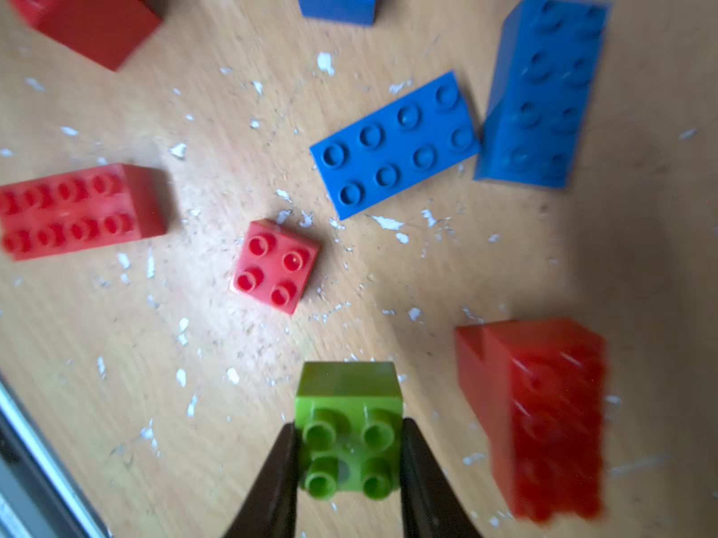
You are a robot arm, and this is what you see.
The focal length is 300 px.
| the spot at pixel (342, 338) depth (from camera) | 16 cm |
| shallower of the spot at pixel (106, 161) and the spot at pixel (69, 436) | The spot at pixel (106, 161) |
| the spot at pixel (27, 81) observed depth | 13 cm |
| the spot at pixel (637, 347) depth | 16 cm |
| Euclidean distance the spot at pixel (637, 347) to the spot at pixel (371, 149) | 17 cm |
